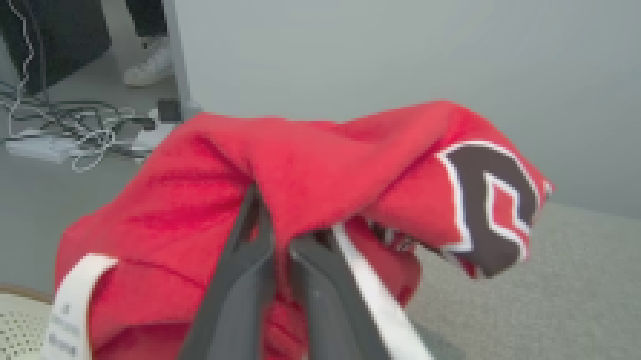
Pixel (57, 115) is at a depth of 117.3cm.
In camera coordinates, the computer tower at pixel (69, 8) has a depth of 138.2cm.
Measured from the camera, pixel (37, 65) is 127.8cm away.
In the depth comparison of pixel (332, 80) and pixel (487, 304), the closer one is pixel (487, 304).
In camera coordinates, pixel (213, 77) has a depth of 71.4cm.
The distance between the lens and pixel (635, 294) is 26.9cm.
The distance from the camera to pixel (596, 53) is 50.3cm.
